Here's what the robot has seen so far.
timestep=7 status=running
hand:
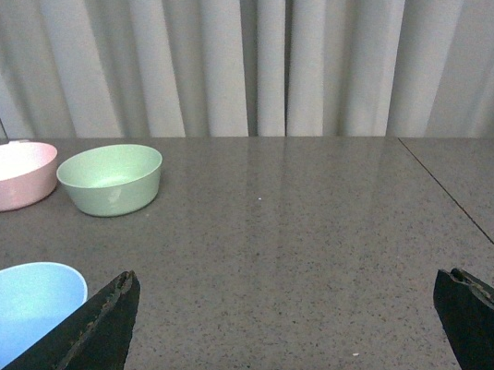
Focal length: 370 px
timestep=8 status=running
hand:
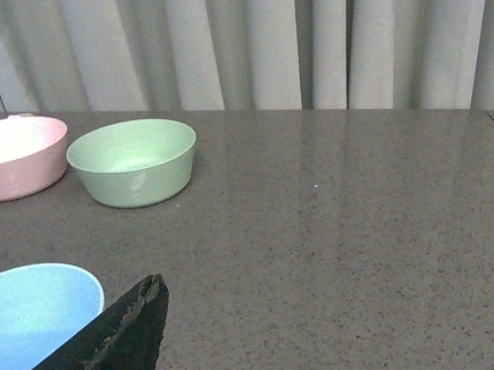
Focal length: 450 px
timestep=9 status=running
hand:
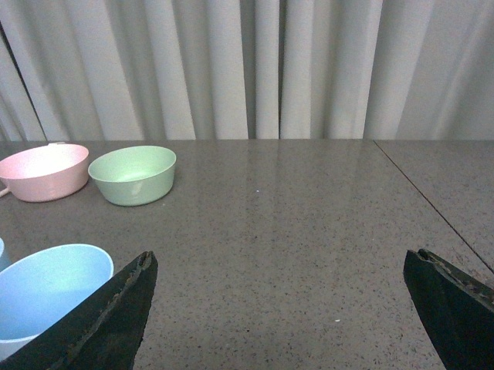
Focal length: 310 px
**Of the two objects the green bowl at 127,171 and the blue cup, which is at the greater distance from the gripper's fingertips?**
green bowl

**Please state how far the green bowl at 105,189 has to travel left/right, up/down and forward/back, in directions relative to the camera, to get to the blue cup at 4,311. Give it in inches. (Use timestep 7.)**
left: 0.0, then down: 3.0, then back: 6.3

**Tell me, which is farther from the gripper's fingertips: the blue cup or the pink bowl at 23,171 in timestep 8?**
pink bowl

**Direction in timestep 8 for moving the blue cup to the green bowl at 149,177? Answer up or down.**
up

